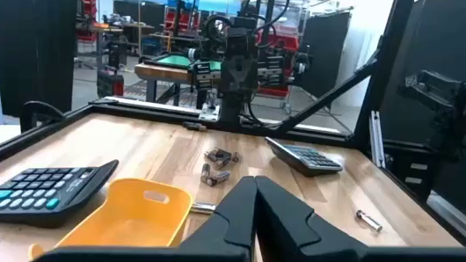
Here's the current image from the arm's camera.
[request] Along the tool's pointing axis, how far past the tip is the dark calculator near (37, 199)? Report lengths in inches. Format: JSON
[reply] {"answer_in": 7.9}
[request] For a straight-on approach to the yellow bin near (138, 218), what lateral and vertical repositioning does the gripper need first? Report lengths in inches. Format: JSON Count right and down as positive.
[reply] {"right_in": -5.1, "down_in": 6.4}
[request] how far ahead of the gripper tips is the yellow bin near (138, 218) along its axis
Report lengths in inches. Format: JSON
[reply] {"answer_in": 8.3}
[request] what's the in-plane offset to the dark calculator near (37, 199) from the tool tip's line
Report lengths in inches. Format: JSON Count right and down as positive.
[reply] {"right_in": -9.7, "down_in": 5.0}
